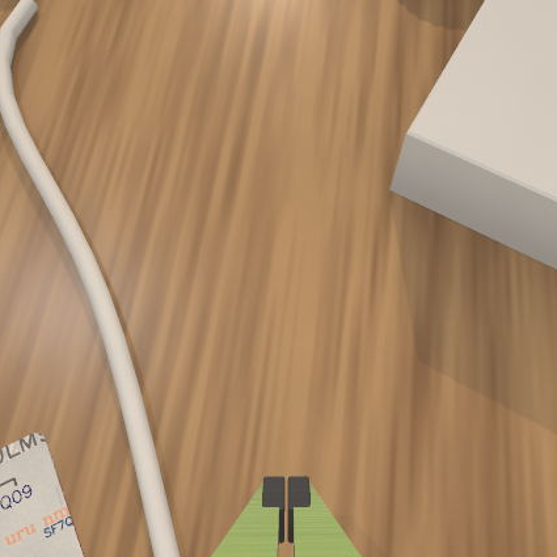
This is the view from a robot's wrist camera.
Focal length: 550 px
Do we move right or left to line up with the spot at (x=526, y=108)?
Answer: Right.
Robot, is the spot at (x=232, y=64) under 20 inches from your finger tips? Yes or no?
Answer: Yes.
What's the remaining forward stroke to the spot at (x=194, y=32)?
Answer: 104 millimeters.
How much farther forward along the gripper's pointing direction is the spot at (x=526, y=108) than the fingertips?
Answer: 40 millimeters.
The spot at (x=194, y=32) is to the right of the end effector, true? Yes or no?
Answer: No.
